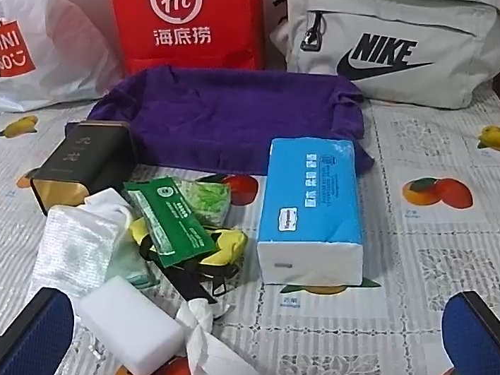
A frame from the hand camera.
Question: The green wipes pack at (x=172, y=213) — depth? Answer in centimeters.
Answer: 41.2

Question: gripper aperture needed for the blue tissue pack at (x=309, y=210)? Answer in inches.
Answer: 3.5

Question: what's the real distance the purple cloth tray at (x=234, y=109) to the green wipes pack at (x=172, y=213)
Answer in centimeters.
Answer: 26.5

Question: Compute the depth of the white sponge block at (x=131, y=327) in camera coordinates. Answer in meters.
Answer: 0.311

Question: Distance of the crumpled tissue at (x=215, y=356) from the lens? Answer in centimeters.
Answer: 31.0

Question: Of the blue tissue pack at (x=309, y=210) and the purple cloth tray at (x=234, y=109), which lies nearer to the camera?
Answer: blue tissue pack

